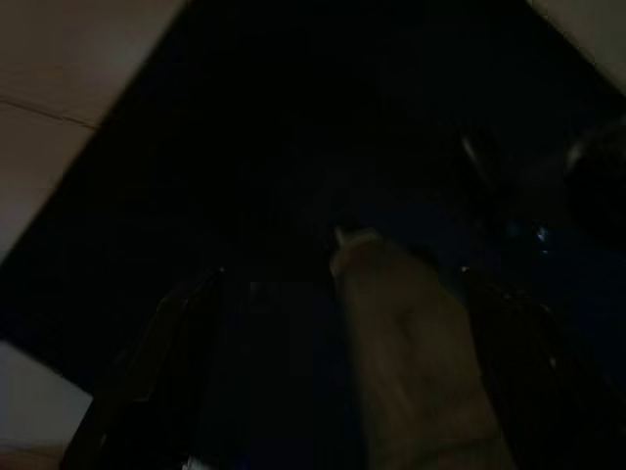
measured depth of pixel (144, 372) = 6.8cm
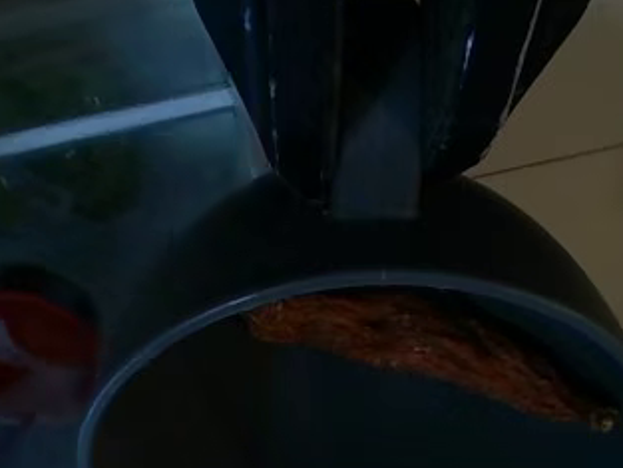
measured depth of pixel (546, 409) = 13.3cm
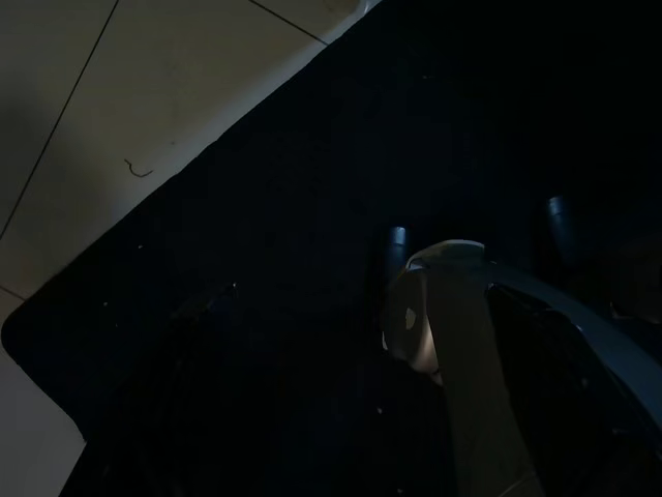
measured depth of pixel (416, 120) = 61.9cm
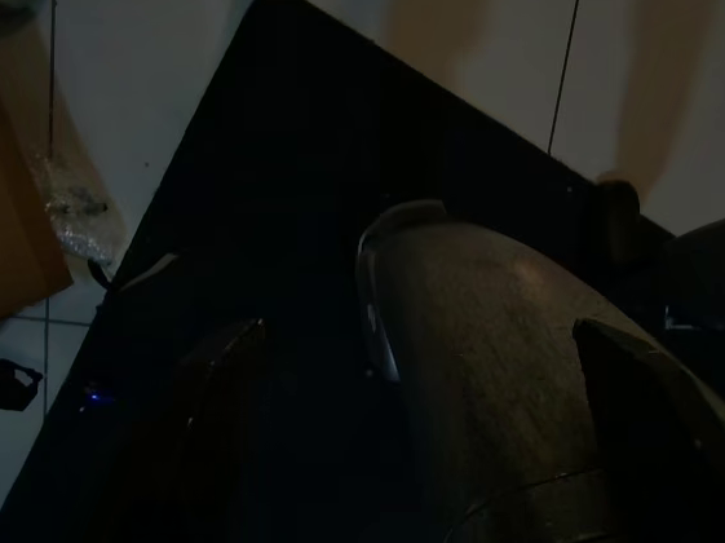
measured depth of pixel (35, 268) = 49.5cm
